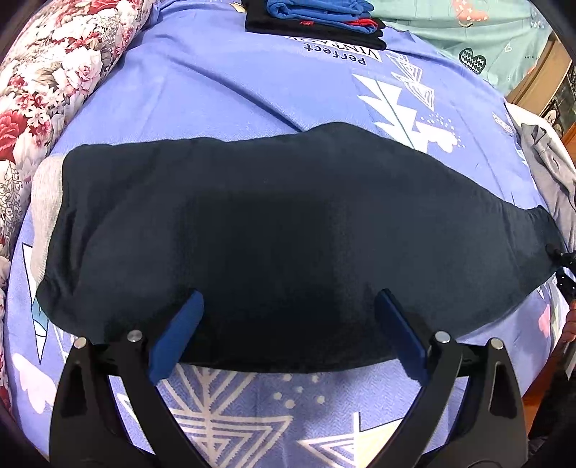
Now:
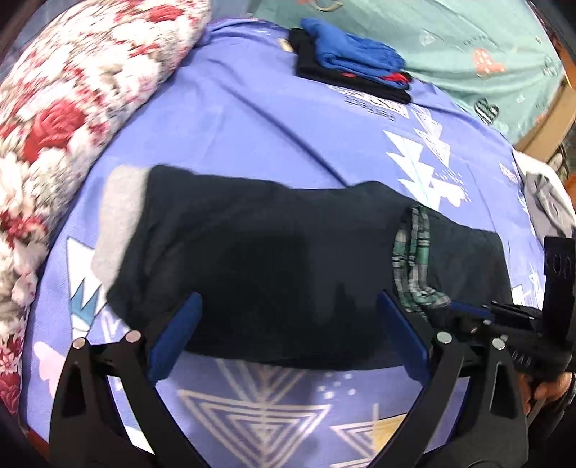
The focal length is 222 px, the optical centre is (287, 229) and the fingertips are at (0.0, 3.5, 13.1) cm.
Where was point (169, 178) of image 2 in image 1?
[81, 158]
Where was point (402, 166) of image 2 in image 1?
[378, 109]
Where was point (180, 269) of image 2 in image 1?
[105, 258]
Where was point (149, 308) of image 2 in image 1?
[74, 304]
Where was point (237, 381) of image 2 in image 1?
[173, 386]
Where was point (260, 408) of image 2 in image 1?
[203, 418]
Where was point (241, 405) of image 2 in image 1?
[181, 415]
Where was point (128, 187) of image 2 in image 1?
[49, 177]
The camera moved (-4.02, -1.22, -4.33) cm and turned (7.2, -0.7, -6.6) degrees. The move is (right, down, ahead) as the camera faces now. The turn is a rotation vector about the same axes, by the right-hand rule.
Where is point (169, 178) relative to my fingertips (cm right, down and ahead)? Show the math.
Match in image 1: (81, 158)
Lens distortion: too large to triangulate
Depth ≈ 14.3 cm
Right of the camera ≈ -8.6 cm
Down from the camera ≈ -3.8 cm
Offset = (right, down, depth) - fingertips = (-8.6, -3.8, 14.3) - (0.0, 3.5, 13.1) = (-8.6, -7.3, 1.2) cm
Would closing now pinch that exact spot? no
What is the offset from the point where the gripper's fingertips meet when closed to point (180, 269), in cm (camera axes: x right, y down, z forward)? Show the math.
Match in image 1: (105, 258)
Lens distortion: too large to triangulate
Depth ≈ 13.6 cm
Right of the camera ≈ -7.2 cm
Down from the camera ≈ 2.7 cm
Offset = (right, down, depth) - fingertips = (-7.2, 2.7, 13.6) - (0.0, 3.5, 13.1) = (-7.2, -0.8, 0.5) cm
Would closing now pinch that exact spot? no
